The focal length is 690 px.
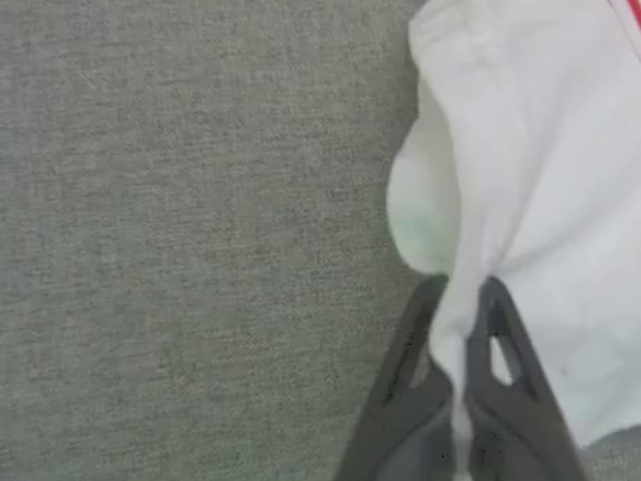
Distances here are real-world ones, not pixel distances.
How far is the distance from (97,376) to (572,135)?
0.383ft

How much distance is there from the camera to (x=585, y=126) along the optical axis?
15.1cm

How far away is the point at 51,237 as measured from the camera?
6.48 inches

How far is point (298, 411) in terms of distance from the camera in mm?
152

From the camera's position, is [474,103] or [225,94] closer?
[474,103]

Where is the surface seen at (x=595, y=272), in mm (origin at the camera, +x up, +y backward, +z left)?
(-7, -140, -58)

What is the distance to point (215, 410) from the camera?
153 mm

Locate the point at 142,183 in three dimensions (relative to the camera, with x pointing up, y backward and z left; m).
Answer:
(0.013, -0.167, 0.040)

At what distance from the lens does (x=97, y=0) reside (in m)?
0.181

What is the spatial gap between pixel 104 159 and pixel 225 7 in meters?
0.048

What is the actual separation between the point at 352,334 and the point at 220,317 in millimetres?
29

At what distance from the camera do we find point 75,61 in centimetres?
17.7

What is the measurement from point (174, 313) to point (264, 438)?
3.4 centimetres

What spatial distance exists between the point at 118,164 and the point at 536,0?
10.8 cm

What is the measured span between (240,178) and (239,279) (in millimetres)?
24

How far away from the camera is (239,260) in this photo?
16.1 cm

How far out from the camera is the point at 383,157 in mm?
167

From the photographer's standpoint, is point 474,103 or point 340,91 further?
point 340,91

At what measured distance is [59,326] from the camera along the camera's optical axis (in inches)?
6.28

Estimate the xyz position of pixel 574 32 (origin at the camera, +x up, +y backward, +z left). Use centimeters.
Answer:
(5.1, -16.1, -6.1)
